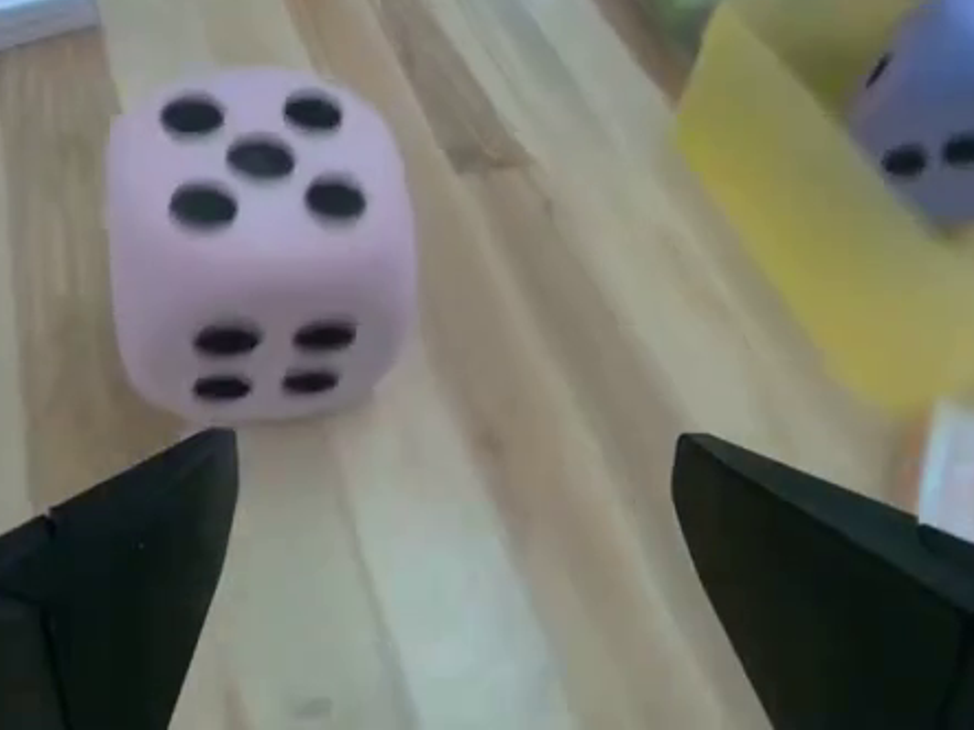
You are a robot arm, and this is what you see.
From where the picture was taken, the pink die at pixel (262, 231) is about 7 inches away.
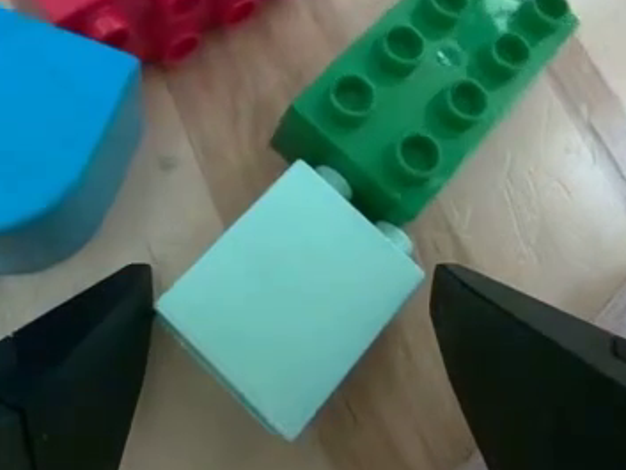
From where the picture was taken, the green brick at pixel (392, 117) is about 4 inches away.
